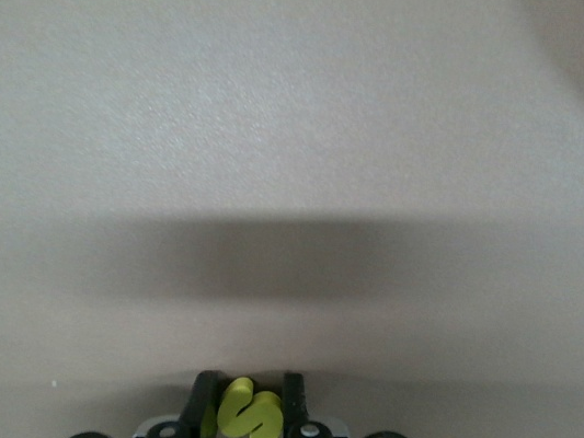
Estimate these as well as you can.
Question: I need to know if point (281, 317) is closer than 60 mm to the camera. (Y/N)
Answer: N

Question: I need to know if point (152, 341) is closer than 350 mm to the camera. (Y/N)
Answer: Y

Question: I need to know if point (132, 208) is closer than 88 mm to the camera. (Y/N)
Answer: N

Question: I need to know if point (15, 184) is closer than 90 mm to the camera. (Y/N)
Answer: N

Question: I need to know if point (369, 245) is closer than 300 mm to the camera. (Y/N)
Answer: Y

